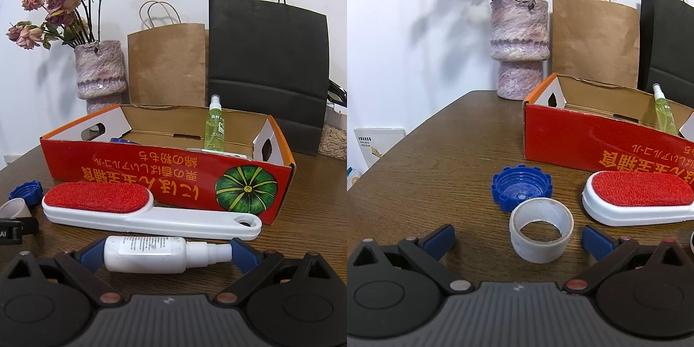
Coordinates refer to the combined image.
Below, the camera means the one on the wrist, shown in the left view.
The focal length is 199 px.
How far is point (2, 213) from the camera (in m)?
0.184
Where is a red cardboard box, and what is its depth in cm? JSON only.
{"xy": [142, 171], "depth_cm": 20.7}
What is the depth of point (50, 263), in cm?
7.5
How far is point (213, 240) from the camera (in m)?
0.178
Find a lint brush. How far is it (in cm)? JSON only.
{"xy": [142, 211], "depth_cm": 18.1}
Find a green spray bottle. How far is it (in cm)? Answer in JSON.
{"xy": [213, 125], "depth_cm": 30.8}
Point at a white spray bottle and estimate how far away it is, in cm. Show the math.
Pixel: (153, 255)
Edges: (167, 274), (168, 236)
Size in pixels = sqrt((168 - 167)^2 + (274 - 236)^2) = 38 px
Physical size ≈ 2.5 cm
Distance = focal length * physical size / size in pixels = 199 * 2.5 / 38 = 13.1 cm
